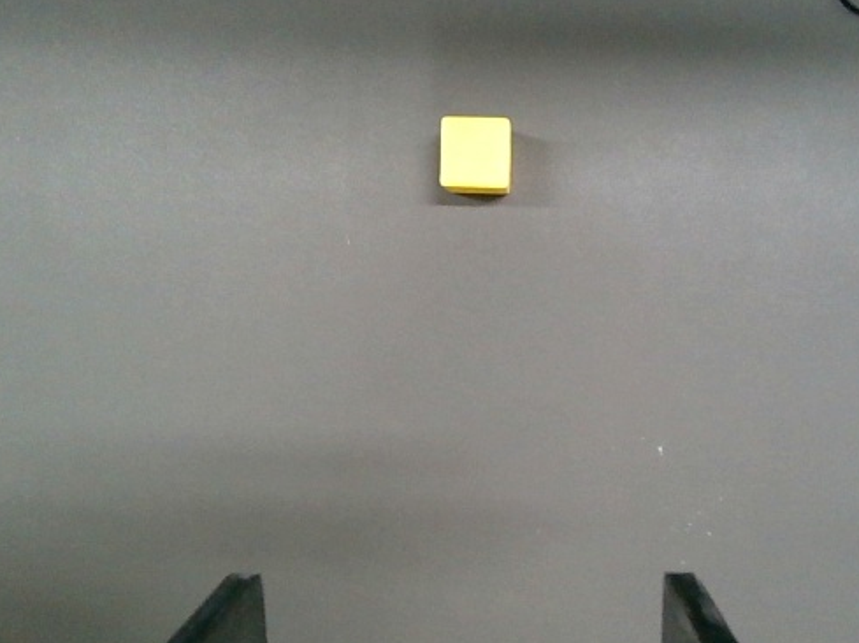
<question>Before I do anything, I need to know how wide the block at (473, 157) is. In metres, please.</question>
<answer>0.053 metres</answer>
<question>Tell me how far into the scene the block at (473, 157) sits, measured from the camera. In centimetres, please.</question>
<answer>49.1 centimetres</answer>
